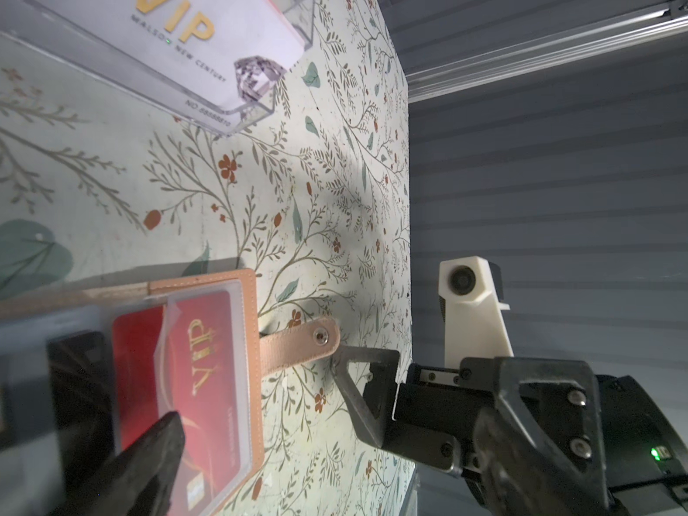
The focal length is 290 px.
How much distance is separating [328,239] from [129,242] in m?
0.168

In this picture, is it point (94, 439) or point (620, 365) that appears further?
point (620, 365)

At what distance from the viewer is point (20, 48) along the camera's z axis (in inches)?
3.14

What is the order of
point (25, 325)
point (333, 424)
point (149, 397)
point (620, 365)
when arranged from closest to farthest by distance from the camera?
point (25, 325), point (149, 397), point (333, 424), point (620, 365)

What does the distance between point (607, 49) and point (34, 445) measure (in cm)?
80.0

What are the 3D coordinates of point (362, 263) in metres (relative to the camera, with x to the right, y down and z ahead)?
(0.020, 0.006, 0.338)

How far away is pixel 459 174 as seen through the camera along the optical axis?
24.42 inches

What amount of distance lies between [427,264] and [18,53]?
2.036 feet

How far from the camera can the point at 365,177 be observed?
35.6 cm

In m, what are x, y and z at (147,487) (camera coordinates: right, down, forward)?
(-0.055, 0.060, 0.079)

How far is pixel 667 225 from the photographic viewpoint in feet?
1.624

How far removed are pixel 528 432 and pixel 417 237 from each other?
1.762 feet

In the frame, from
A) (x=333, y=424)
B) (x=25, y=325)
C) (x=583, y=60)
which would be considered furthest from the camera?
(x=583, y=60)

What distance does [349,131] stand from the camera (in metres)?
0.315

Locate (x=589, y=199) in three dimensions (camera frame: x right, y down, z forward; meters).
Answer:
(0.424, -0.095, 0.535)

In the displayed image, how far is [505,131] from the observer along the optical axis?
0.591 metres

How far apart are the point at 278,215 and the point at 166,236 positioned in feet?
0.267

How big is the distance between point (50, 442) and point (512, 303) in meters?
0.636

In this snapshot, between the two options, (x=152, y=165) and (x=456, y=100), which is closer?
(x=152, y=165)

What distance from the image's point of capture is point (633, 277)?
20.00 inches

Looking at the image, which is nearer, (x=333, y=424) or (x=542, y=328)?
(x=333, y=424)

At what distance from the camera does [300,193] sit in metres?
0.220

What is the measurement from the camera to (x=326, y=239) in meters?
0.258
